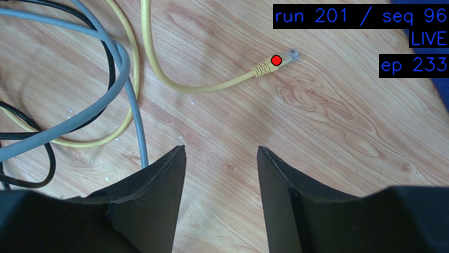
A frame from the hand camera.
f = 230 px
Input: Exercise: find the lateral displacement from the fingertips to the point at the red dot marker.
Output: Right 5.1 cm
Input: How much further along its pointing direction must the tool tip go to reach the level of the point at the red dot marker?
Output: ~9.5 cm
